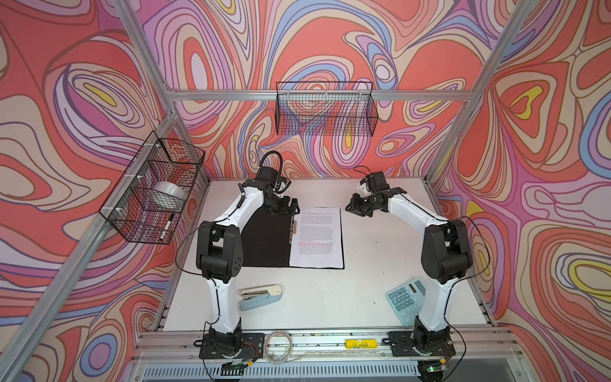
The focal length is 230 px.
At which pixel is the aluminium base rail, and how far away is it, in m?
(479, 344), 0.764 m
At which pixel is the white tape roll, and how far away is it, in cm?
(169, 187), 75.4 cm
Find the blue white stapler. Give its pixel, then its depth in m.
(258, 296), 0.823 m
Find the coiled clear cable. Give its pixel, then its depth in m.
(286, 358), 0.715 m
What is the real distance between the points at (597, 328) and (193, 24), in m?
1.385
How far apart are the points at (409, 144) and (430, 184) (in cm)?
30.0
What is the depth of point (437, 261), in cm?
52.9
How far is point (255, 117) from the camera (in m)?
1.017
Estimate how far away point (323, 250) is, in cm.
96.0
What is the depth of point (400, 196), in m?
0.695
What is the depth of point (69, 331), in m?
0.538
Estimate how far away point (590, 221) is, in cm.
55.2
